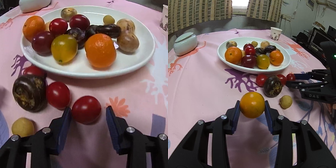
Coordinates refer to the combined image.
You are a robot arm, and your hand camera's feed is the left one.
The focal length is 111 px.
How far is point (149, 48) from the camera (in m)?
0.162
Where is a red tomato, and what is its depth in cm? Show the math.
Pixel: (86, 109)
Endpoints: (71, 110), (101, 110)
Size in the image = 101 - 71 = 30 px
True size ≈ 3.1 cm
Distance from the camera = focal length · true size / size in the image = 111 · 3.1 / 30 = 11.5 cm
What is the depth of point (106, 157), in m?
0.099
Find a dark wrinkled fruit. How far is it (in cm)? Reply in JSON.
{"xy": [29, 93], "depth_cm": 10.9}
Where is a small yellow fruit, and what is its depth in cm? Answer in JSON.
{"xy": [22, 126], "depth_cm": 9.5}
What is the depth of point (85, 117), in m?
0.108
